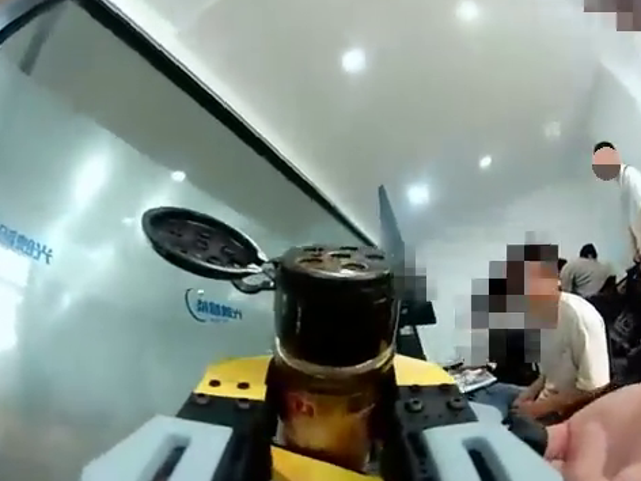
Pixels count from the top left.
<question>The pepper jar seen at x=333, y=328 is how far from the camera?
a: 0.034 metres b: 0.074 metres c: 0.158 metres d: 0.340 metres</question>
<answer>b</answer>
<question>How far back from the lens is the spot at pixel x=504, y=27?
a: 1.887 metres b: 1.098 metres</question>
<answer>b</answer>
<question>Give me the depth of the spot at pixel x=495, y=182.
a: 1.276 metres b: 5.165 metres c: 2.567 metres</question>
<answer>c</answer>
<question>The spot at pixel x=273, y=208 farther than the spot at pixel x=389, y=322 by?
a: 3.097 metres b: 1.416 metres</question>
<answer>b</answer>
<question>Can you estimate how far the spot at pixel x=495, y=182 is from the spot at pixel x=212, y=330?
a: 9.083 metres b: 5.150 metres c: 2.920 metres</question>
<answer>c</answer>
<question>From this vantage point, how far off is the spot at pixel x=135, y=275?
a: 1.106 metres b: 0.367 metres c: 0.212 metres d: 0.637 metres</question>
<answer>d</answer>
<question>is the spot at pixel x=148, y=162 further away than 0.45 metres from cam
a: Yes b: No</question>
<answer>a</answer>
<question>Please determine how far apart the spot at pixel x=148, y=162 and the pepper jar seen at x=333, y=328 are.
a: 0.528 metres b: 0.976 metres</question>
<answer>b</answer>
